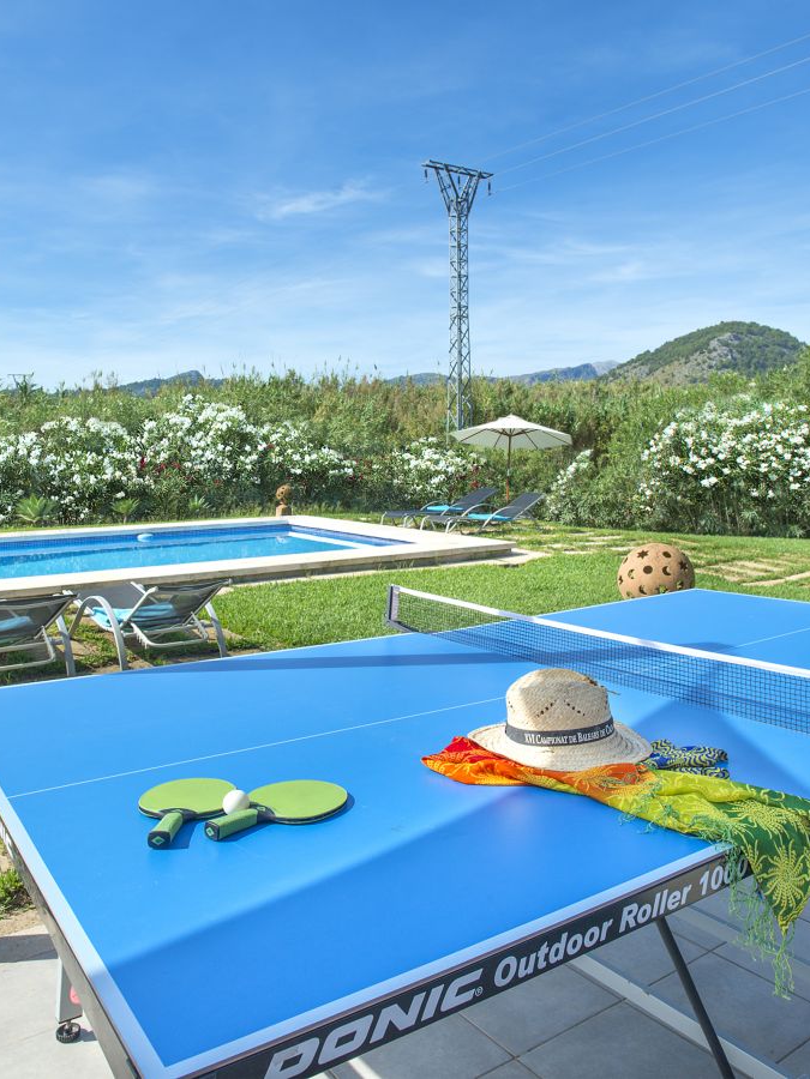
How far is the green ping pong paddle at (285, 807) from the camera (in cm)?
193.2
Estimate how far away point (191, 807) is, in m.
1.964
